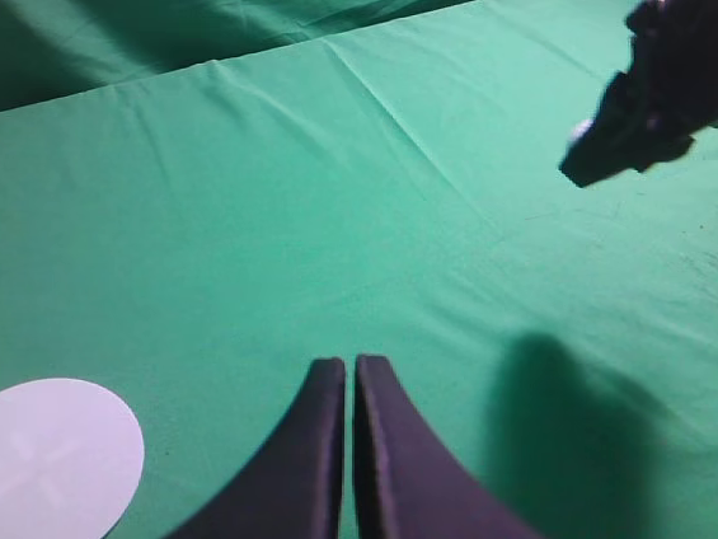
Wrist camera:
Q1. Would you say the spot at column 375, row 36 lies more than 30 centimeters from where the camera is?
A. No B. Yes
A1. B

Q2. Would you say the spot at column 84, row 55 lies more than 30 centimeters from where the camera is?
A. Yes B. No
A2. A

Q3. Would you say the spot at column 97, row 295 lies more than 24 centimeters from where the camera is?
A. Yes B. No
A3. A

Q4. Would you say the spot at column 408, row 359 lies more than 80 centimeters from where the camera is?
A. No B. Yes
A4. A

